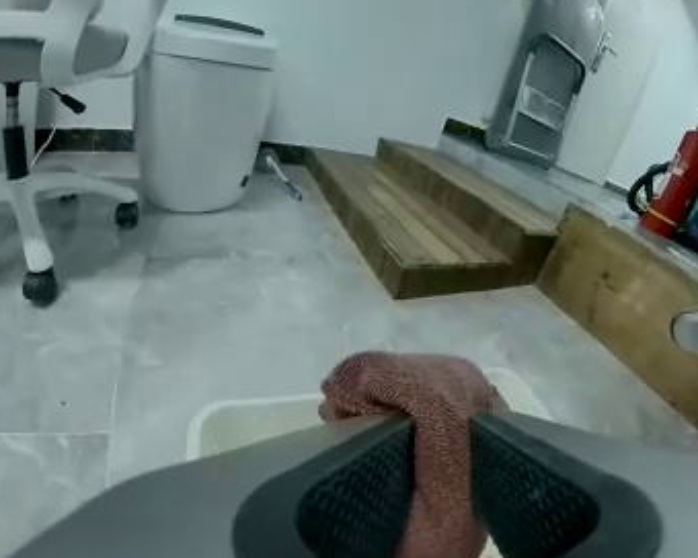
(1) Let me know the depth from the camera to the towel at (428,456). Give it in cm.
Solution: Around 10 cm.
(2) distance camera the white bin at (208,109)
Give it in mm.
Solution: Approximately 681 mm.
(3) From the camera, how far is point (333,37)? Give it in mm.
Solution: Estimated at 1134 mm.
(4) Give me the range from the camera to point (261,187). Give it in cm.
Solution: 113 cm.
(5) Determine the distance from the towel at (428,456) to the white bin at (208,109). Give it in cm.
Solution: Roughly 83 cm.
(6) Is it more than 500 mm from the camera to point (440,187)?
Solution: Yes
